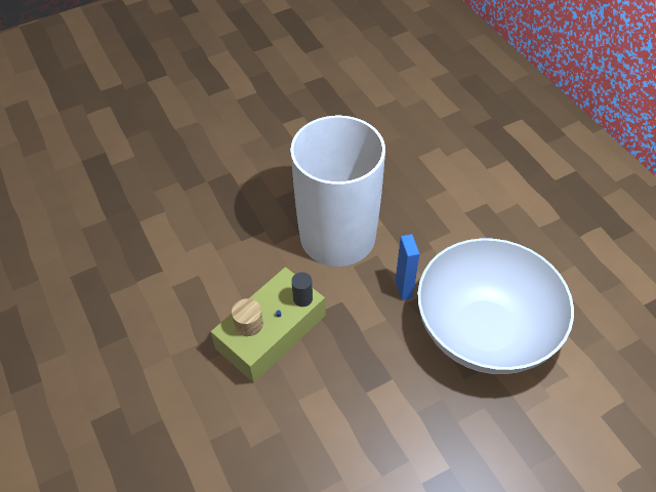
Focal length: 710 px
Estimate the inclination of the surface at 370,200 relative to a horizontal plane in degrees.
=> Roughly 89°.
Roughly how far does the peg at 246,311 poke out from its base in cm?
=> Roughly 2.6 centimetres.
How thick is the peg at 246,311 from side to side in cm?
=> Roughly 3.0 centimetres.
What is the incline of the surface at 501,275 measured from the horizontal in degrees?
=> Roughly 47°.
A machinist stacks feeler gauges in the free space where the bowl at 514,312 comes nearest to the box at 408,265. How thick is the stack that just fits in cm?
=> Roughly 0.7 centimetres.
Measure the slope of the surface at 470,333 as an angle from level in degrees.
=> Roughly 0°.
